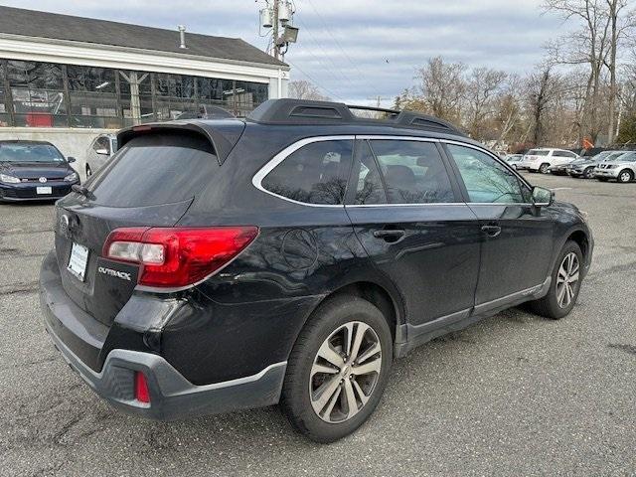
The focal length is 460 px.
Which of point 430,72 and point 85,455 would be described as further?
point 430,72

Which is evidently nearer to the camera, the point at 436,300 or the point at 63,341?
the point at 63,341

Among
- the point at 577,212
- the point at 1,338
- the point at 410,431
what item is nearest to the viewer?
the point at 410,431

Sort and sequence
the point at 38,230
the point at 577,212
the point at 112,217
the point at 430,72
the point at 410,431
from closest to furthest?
1. the point at 112,217
2. the point at 410,431
3. the point at 577,212
4. the point at 38,230
5. the point at 430,72

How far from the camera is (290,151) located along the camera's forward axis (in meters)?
2.38

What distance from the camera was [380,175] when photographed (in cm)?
276

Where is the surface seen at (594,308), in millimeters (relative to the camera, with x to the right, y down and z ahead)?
(2808, 711, 4625)

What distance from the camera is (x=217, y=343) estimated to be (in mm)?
2020

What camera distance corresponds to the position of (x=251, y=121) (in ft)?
8.04

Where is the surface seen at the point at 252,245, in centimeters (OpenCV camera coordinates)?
(-30, 3, 207)

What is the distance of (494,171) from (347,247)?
6.10ft

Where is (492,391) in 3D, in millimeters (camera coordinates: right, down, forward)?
(1163, 1017, 3039)

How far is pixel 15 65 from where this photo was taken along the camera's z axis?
1830 cm

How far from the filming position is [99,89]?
65.8 feet

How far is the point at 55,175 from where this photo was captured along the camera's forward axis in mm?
10109

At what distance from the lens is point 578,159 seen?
28.3m

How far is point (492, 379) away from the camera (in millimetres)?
3197

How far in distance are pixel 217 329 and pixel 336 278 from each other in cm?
65

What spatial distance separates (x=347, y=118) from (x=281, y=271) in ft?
3.73

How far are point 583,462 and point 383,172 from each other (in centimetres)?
190

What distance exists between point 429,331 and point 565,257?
203cm

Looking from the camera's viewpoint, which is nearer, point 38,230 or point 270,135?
point 270,135

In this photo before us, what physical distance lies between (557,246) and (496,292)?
102cm
